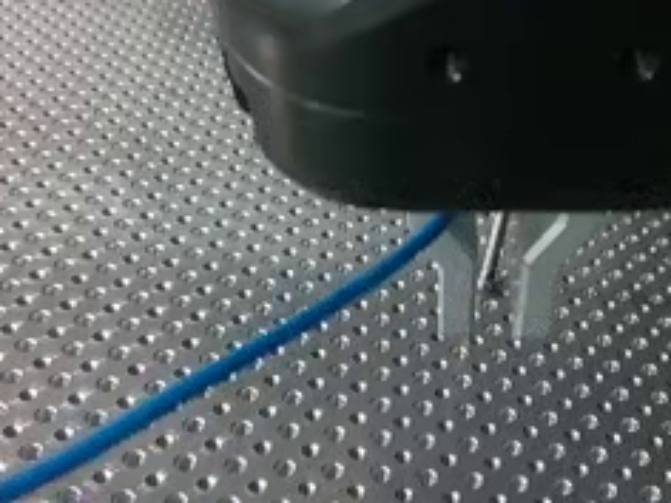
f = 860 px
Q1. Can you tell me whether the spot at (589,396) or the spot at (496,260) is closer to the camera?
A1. The spot at (589,396).

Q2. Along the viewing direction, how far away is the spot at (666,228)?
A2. 0.541 meters.

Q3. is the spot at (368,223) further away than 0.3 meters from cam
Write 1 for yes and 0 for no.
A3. 1

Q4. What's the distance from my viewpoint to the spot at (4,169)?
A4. 0.521 meters.

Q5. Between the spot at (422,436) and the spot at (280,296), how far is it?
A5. 0.113 meters.

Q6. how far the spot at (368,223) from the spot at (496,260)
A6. 0.082 meters.

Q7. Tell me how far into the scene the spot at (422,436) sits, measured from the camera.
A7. 0.383 meters.

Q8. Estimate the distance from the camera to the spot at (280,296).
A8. 0.452 meters.

